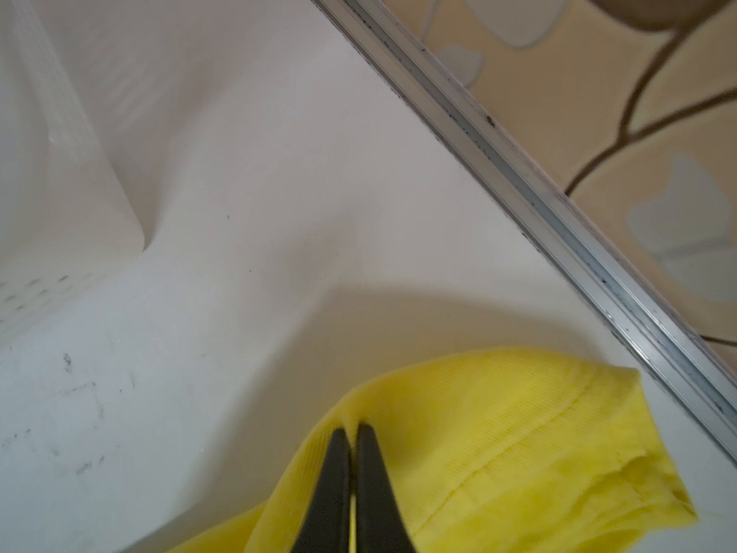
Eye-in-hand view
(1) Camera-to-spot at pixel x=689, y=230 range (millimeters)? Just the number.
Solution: 193
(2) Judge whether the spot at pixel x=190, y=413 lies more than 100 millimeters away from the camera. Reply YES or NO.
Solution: YES
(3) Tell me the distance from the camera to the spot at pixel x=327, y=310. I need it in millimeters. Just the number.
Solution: 174
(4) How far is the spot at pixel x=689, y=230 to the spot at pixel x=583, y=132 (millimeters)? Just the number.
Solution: 79
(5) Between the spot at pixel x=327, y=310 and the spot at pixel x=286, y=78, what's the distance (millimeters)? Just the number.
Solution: 142
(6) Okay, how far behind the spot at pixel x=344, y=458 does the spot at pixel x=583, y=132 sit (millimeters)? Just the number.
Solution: 121
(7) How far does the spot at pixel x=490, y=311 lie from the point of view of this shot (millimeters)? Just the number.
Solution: 179
